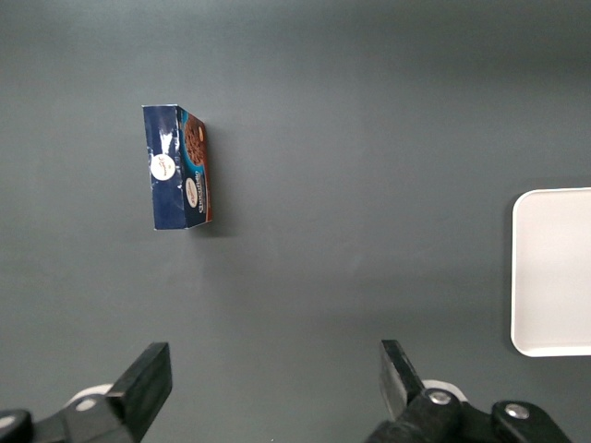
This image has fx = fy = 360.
Prompt: The gripper tips — how far from the cookie box @ <177, 167>?
Response: 0.330 m

